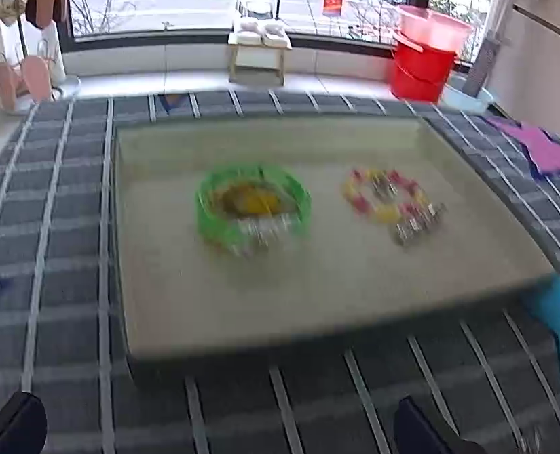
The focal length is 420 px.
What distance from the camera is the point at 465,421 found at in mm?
194

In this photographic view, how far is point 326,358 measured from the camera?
0.212 m

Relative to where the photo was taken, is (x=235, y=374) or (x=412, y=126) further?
(x=412, y=126)

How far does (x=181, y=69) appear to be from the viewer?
188.3 centimetres

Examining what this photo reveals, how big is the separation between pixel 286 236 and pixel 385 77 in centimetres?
205.2

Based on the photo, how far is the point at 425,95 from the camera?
1.871 metres

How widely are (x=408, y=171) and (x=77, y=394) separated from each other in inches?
12.44

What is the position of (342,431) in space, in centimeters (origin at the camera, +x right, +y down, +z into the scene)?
(3.3, 9.7, 18.3)

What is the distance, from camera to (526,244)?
284mm

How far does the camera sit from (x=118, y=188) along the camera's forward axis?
10.29 inches

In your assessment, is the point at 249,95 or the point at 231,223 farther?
the point at 249,95

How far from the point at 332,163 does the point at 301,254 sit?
116 millimetres

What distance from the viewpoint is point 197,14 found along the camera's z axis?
1.811 metres

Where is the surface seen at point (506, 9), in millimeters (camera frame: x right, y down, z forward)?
(1209, -1148, 1737)

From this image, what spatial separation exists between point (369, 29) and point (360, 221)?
2.018 metres

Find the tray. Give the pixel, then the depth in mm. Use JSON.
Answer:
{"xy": [283, 287], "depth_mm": 242}

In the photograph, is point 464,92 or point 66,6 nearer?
point 66,6

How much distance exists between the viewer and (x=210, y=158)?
33.0cm
